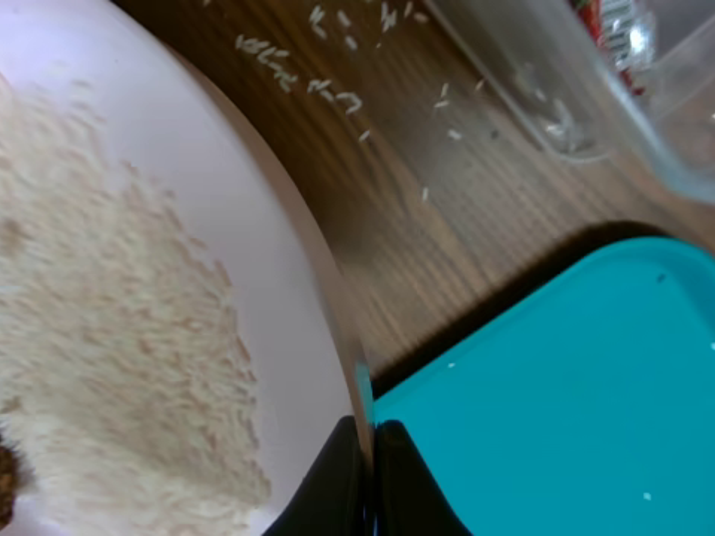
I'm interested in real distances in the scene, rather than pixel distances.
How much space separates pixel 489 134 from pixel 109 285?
0.552 ft

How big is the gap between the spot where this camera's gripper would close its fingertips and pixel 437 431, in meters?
0.187

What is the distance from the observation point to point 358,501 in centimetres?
6.8

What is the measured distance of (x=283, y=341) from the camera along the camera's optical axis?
105 millimetres

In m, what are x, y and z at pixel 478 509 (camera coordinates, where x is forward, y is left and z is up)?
(0.286, -0.073, -0.145)

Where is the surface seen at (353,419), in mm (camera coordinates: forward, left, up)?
(91, 1, -28)

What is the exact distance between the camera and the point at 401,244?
23.3cm

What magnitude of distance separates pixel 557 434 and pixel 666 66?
0.629ft

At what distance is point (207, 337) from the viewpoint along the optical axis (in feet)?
0.354

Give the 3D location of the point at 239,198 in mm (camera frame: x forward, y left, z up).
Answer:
(100, 24, 14)

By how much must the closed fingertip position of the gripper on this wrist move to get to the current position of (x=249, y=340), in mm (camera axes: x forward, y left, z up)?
(11, 25, 18)

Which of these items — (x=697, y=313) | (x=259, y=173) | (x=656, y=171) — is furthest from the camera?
(x=697, y=313)

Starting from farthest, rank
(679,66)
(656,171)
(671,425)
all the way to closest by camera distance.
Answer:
(671,425) → (679,66) → (656,171)

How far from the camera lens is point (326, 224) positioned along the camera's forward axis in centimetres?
23.1

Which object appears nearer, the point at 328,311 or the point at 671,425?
the point at 328,311

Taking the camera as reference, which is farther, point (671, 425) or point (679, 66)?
point (671, 425)

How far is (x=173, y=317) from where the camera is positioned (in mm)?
108

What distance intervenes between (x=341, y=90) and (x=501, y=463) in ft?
0.720

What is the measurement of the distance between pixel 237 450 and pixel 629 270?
0.673 feet

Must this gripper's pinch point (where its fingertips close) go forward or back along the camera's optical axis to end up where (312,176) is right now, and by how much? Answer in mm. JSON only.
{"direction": "forward", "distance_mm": 129}

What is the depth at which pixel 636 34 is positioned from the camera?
0.185 metres

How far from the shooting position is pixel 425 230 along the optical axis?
0.230m

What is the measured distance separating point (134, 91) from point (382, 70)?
5.21 inches

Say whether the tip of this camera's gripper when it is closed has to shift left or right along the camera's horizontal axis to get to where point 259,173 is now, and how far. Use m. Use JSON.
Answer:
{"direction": "left", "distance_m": 0.021}

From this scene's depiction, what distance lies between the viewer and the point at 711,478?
0.274 m

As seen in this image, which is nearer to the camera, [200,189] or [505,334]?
[200,189]

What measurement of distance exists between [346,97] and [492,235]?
93mm
